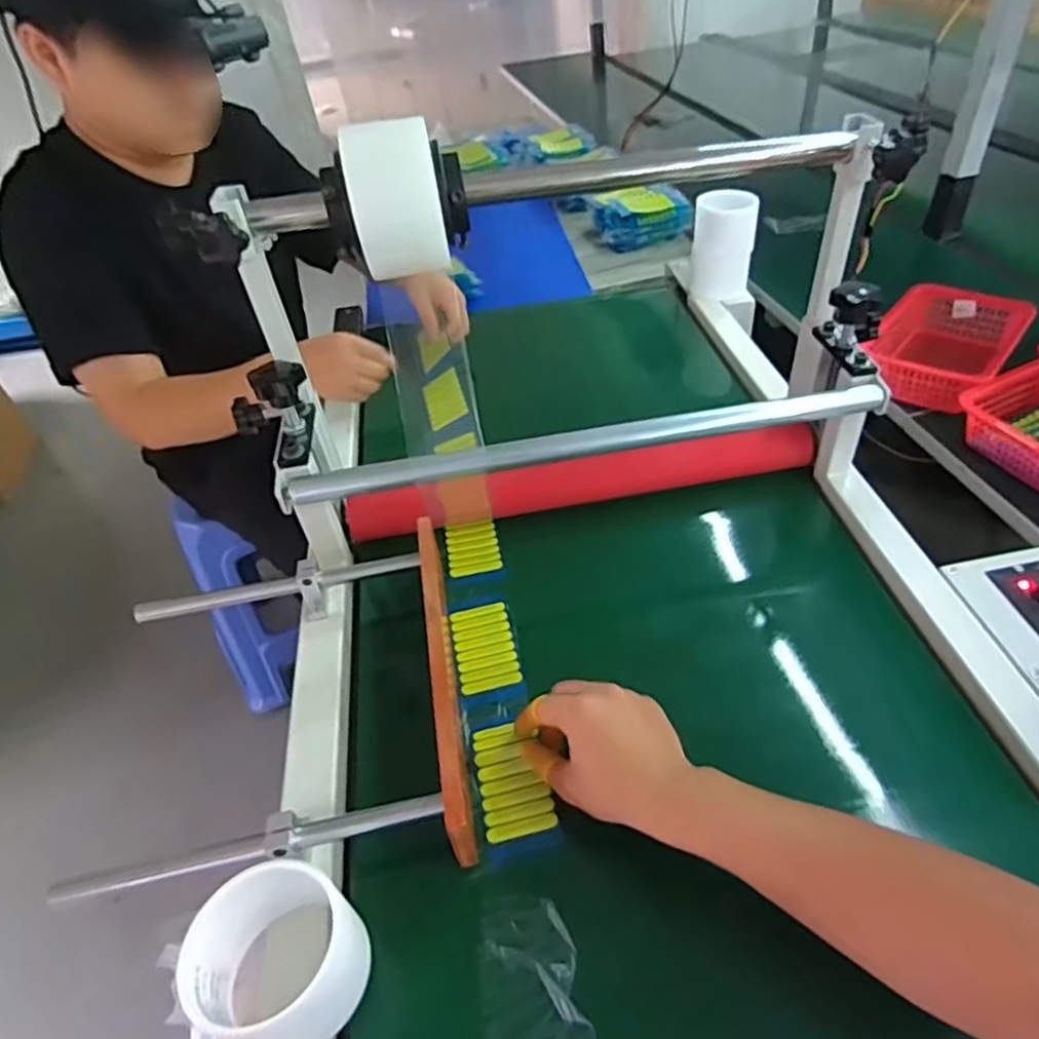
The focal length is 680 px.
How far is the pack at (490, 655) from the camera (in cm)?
61.2
